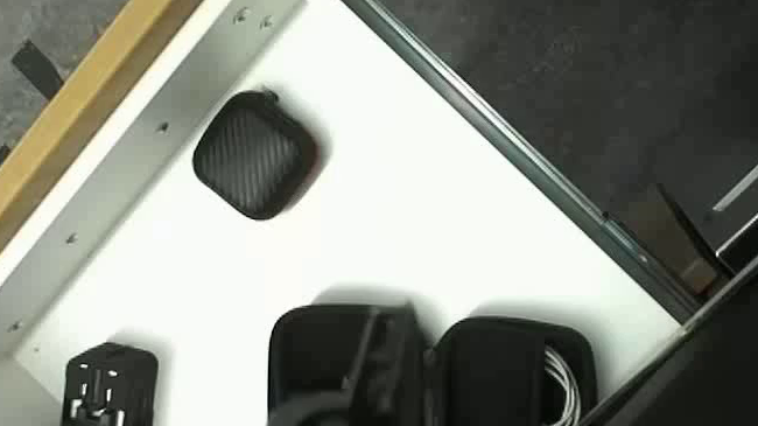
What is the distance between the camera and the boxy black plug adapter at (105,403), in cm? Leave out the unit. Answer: 61.5
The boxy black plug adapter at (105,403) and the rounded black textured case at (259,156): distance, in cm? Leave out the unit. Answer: 21.6
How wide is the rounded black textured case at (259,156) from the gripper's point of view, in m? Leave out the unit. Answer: 0.076
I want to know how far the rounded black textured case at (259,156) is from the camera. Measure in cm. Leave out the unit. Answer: 57.1
